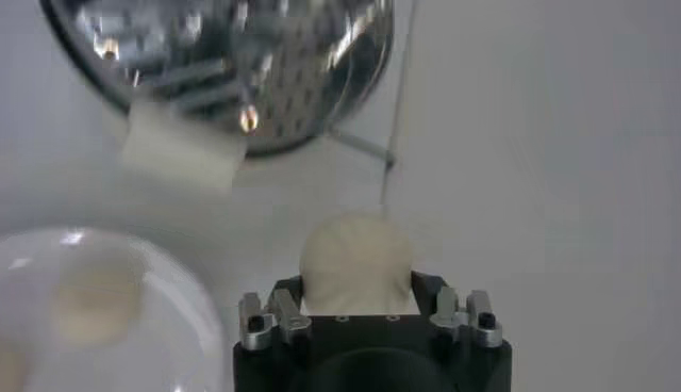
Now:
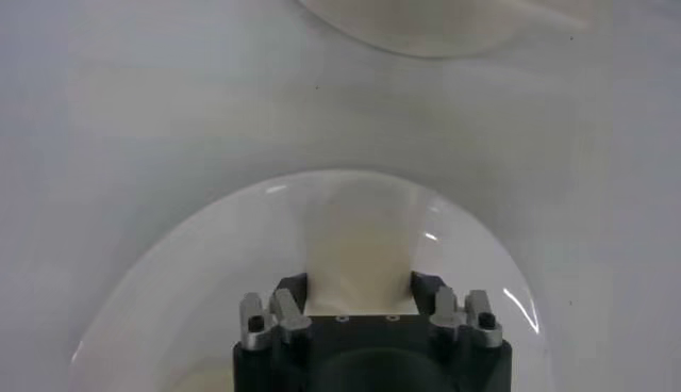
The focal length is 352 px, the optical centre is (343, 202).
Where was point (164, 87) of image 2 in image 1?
out of view
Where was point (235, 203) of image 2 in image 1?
[20, 238]
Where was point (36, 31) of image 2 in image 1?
out of view
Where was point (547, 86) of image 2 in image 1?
[269, 205]
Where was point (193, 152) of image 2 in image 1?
[4, 202]
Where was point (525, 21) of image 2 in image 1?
[263, 166]
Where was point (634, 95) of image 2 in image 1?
[327, 220]
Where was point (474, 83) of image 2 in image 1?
[219, 195]
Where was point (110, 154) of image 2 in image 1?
out of view
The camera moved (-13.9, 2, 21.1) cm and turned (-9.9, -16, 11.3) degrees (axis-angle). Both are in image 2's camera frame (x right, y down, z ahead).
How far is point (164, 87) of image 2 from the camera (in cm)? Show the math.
Match in image 1: out of view, so can't triangulate
Depth by eye ≈ 21.8 cm
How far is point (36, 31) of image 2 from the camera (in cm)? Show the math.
Match in image 1: out of view, so can't triangulate
Depth by eye ≈ 20.2 cm
